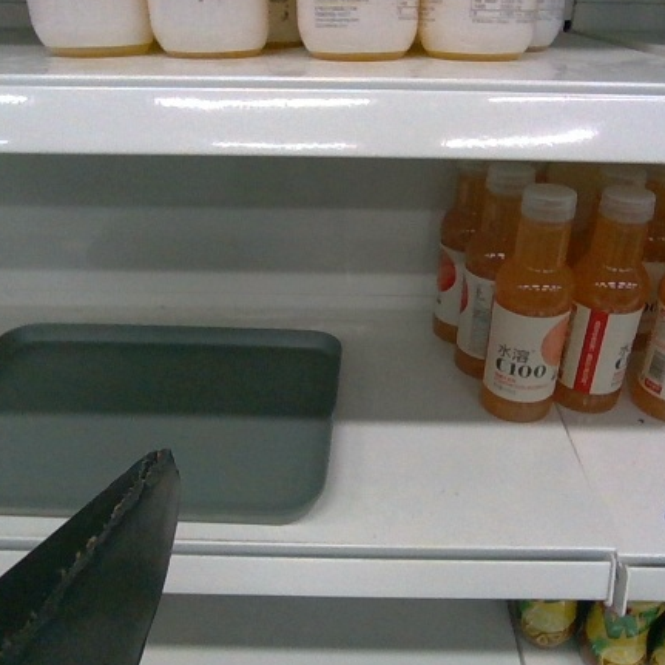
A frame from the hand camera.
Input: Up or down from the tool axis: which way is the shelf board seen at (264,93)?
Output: Up.
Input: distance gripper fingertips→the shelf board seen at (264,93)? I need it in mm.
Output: Around 195 mm.
